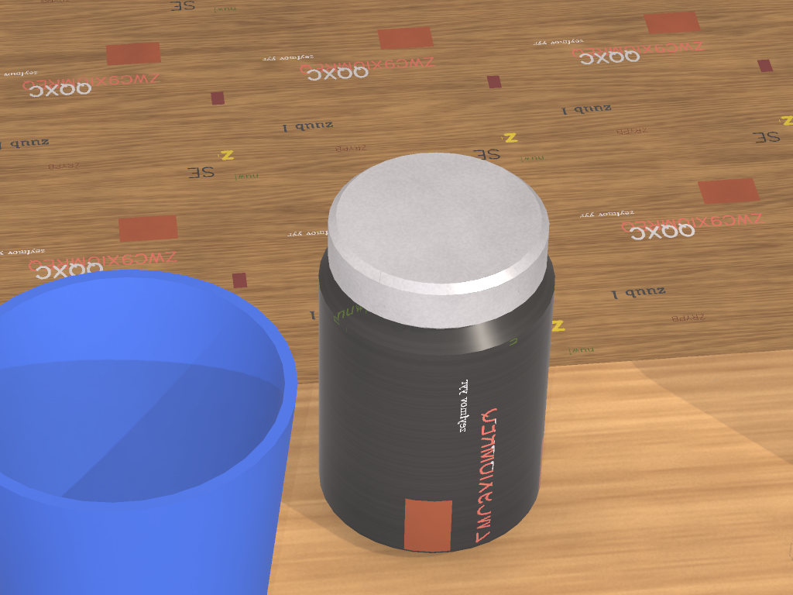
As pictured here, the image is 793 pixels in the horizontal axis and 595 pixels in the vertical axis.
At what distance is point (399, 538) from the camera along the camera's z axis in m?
0.739

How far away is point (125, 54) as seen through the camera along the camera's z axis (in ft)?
7.281

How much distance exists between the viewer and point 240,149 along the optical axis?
6.984ft

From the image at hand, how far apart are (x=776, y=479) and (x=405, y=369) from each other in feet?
0.433

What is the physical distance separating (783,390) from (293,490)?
5.79 inches

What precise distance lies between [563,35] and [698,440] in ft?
4.883

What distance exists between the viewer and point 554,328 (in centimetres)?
197.9

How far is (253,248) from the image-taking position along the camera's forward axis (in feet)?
6.695

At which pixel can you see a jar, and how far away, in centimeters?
(434,352), 69.4 centimeters

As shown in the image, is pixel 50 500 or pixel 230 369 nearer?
pixel 50 500

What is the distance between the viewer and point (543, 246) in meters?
0.698

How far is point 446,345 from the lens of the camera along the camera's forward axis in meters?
0.694

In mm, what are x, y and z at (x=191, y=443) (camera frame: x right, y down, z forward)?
(-52, 37, 694)

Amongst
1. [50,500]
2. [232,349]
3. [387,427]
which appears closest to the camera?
[50,500]

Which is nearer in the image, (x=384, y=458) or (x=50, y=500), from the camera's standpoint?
(x=50, y=500)

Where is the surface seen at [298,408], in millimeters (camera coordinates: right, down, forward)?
(-28, 32, 791)

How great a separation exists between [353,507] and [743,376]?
0.133 meters

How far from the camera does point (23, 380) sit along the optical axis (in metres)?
0.672
